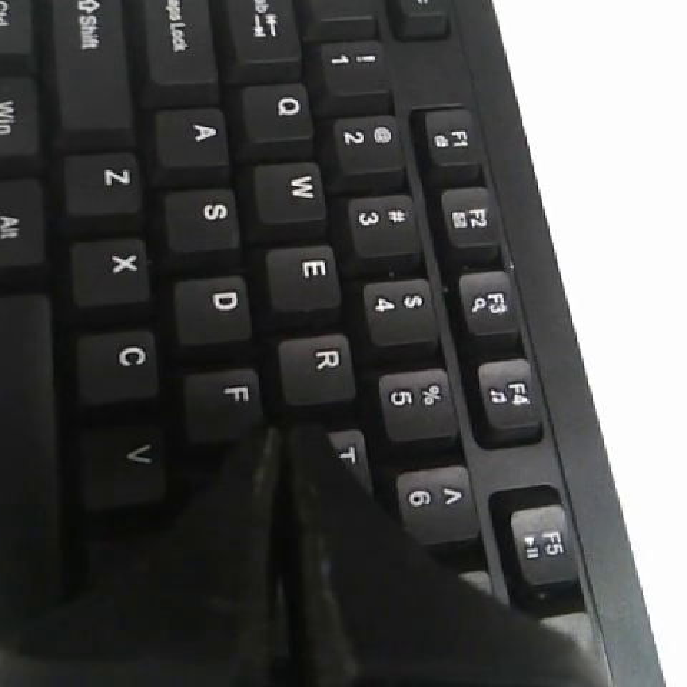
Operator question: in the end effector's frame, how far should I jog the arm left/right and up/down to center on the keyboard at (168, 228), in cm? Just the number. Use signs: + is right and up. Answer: -2.2, 4.1
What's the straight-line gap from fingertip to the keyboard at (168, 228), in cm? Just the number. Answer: 5.9
